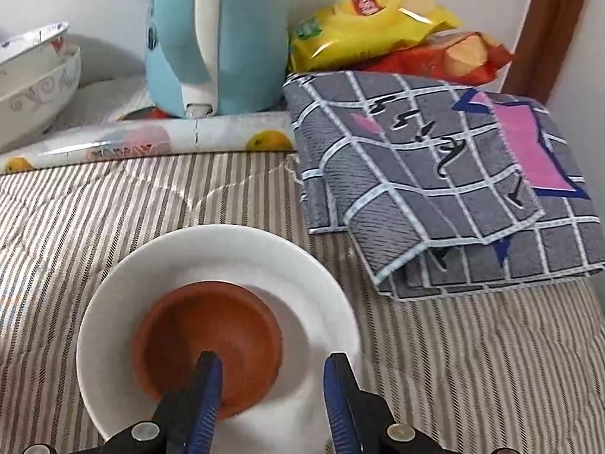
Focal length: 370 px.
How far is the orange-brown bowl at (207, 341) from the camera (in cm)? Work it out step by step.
Actual size ≈ 7.2 cm
Opposite edges: (137, 325), (281, 367)
Apparent size = sqrt((281 - 137)^2 + (367 - 325)^2) = 150 px
Depth = focal length * actual size / apparent size = 370 * 7.2 / 150 = 17.8 cm
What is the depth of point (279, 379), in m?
0.174
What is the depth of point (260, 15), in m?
0.259
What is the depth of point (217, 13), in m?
0.237
